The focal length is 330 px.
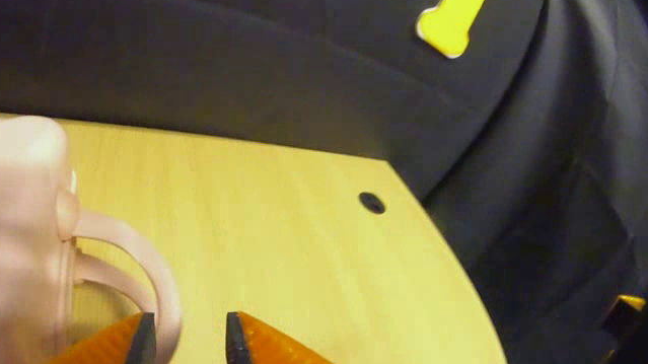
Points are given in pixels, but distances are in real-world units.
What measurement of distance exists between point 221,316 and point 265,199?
0.745 feet

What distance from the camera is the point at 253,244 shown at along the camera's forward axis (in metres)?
0.441

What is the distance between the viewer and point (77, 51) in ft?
0.814

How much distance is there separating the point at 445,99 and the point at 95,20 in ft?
2.024

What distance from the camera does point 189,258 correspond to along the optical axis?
0.371 metres

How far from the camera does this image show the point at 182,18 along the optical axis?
0.281m

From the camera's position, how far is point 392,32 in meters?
0.429

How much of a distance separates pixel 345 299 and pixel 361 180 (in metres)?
0.312

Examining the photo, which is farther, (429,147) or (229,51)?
(429,147)

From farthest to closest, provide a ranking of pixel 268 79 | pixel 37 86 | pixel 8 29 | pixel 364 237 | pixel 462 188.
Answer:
pixel 462 188
pixel 364 237
pixel 268 79
pixel 37 86
pixel 8 29

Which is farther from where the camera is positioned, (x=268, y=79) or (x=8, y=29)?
(x=268, y=79)

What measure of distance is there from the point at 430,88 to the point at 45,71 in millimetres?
611

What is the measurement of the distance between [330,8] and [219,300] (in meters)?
0.429

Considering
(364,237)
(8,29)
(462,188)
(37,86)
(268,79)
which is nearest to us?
(8,29)

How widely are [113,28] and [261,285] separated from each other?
39.8 cm

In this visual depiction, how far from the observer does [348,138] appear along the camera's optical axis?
0.581 m

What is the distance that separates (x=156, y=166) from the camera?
42.9 cm

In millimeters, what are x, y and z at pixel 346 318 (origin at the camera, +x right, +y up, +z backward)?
(49, -224, -445)

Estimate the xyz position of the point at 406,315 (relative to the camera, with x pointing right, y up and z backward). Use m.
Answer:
(0.164, -0.254, -0.516)

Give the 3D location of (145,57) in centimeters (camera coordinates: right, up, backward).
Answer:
(-19.0, 16.4, -29.9)

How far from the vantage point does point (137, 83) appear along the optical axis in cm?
32.3

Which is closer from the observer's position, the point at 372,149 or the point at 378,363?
the point at 378,363

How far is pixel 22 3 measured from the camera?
16.8 centimetres
